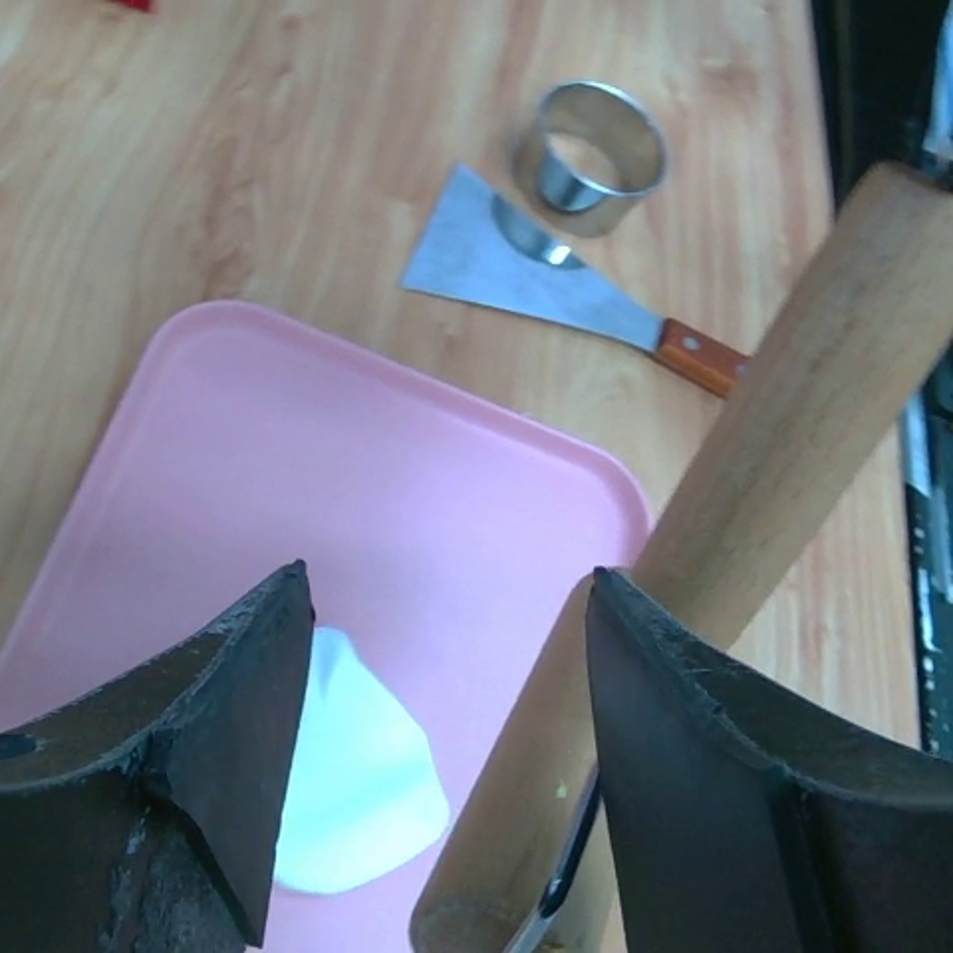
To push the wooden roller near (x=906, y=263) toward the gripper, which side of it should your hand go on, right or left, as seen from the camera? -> right
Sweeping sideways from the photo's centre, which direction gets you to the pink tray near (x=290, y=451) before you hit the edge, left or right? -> left
